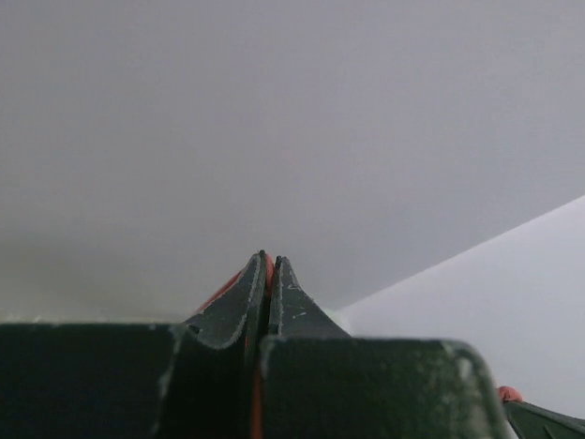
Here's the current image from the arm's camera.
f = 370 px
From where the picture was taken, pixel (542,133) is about 49 cm away.
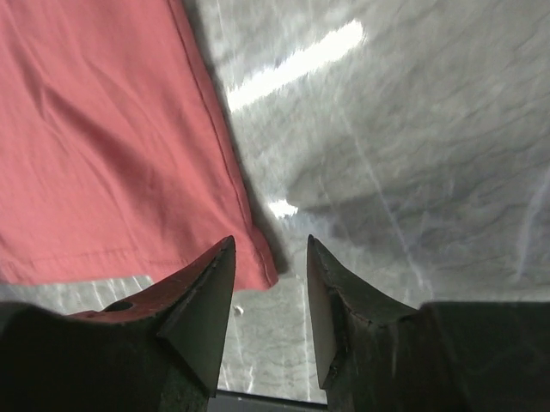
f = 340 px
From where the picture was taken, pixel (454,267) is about 13 cm away.
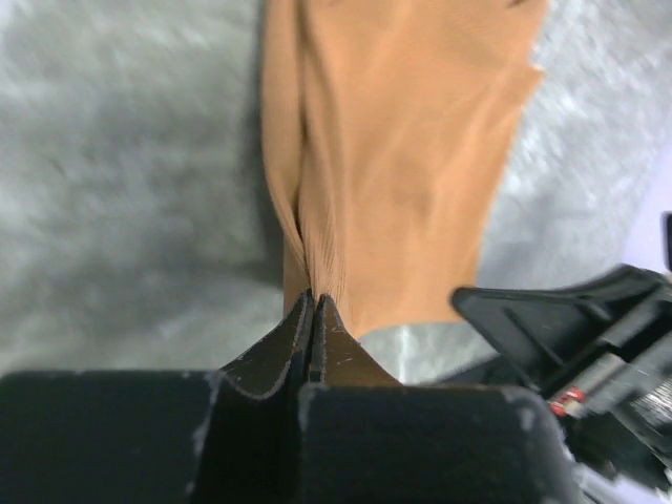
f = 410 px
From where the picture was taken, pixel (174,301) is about 17 cm away.
